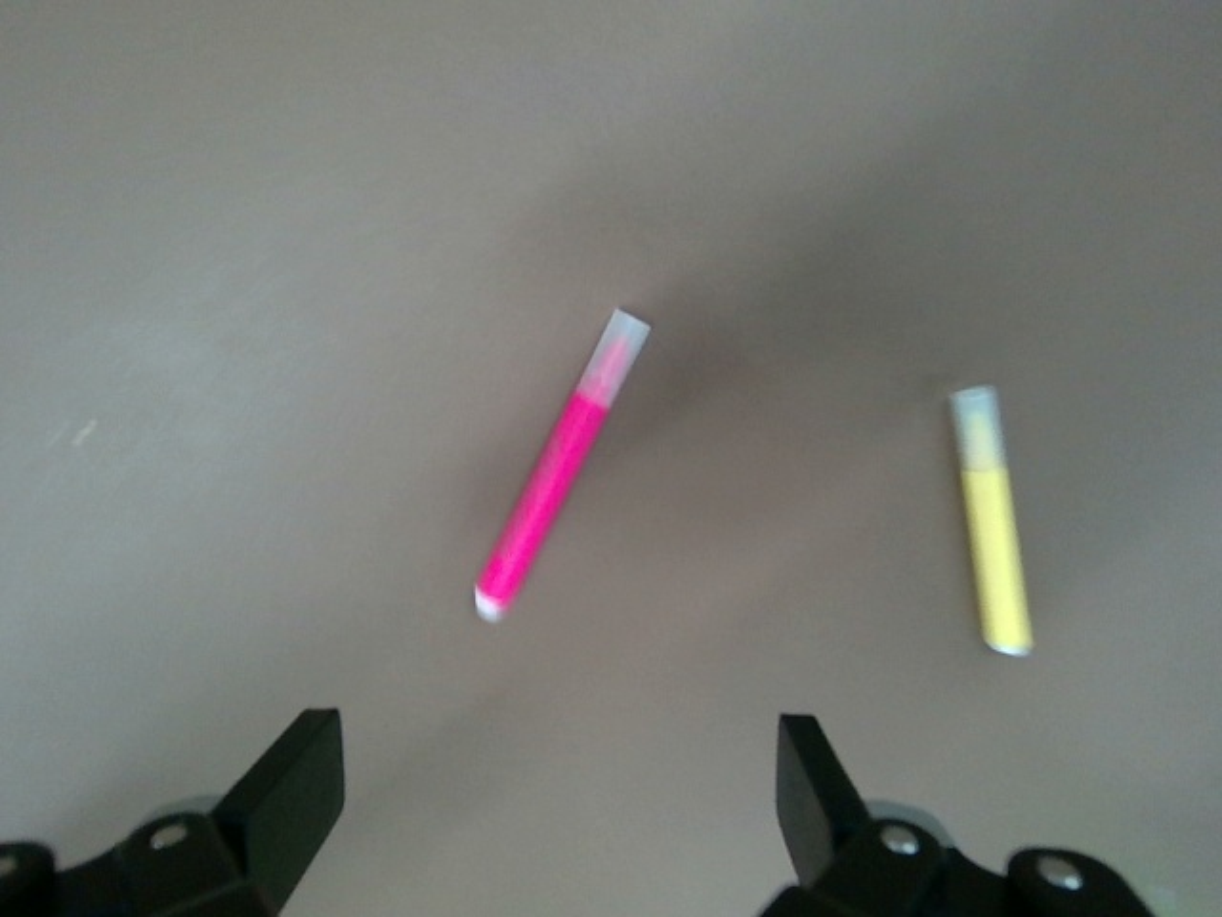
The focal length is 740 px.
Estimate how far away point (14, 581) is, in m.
0.29
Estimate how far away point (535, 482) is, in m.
0.31
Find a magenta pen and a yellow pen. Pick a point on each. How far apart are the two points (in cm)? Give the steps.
Magenta pen: at (558, 467), depth ~ 30.8 cm
Yellow pen: at (993, 526), depth ~ 33.9 cm
Difference across the image ~ 20.0 cm
Depth difference = 33.9 - 30.8 = 3.1 cm
Straight-line distance = sqrt(difference across the image**2 + depth difference**2) = sqrt(20.0**2 + 3.1**2) = 20.2 cm
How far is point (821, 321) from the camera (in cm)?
30.8
